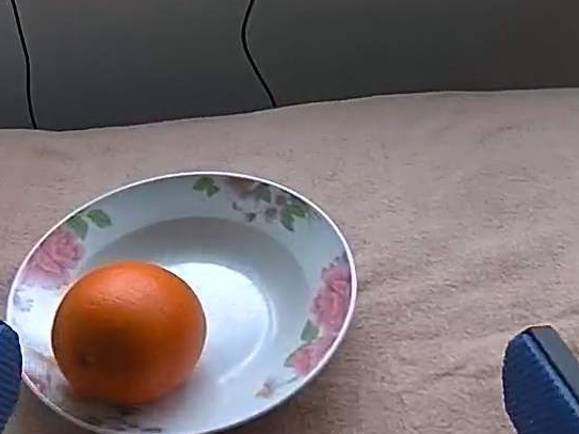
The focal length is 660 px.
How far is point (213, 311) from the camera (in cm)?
33.8
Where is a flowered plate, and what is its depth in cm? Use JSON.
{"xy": [267, 268], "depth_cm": 35.1}
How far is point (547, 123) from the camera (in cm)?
45.6
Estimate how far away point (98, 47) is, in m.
0.609
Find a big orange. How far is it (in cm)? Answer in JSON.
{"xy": [131, 325], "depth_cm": 25.4}
